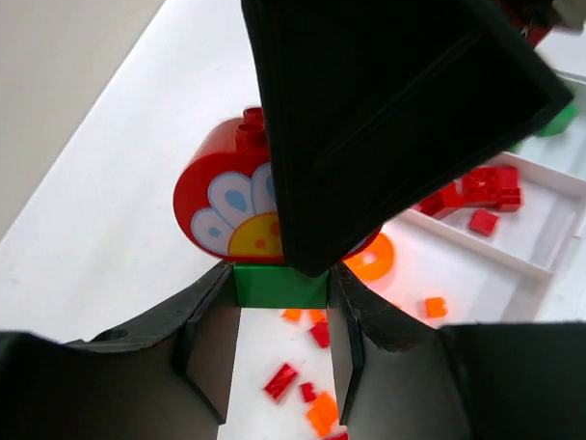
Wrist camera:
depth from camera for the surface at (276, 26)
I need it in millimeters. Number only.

73

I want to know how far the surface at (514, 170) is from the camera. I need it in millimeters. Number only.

324

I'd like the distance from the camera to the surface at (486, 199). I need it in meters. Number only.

0.321

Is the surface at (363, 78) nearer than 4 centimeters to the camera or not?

no

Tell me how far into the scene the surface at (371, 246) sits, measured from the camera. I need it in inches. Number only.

13.5

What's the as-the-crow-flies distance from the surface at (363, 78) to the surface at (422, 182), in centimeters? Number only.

2.7

